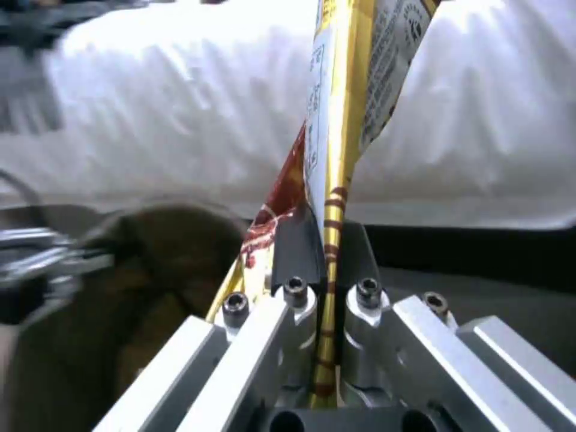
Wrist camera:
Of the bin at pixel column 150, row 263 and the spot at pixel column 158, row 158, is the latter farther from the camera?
yes

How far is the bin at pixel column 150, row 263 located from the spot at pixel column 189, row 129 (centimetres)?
21.7 cm

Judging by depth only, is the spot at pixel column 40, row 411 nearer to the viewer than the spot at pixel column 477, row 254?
yes

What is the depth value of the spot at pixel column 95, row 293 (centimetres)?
28.5 cm

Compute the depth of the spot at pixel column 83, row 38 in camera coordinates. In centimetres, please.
52.8 cm

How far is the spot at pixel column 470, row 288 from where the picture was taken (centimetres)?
52.8 cm

